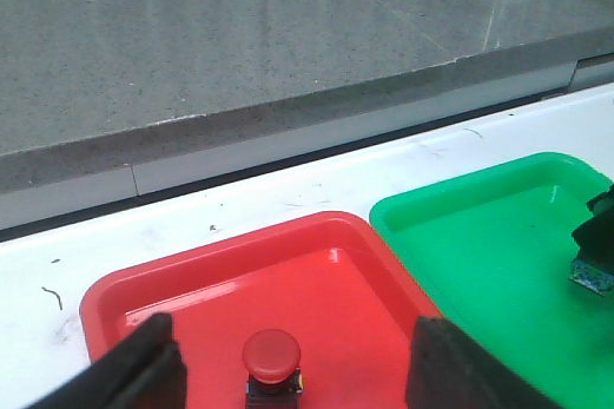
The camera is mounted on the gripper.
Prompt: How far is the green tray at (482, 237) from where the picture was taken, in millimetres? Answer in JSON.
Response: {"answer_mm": 572}

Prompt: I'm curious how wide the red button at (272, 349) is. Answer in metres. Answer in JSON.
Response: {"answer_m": 0.037}

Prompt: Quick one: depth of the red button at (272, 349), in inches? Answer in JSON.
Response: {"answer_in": 14.9}

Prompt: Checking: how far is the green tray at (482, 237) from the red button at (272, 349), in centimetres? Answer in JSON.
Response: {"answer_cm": 28.5}

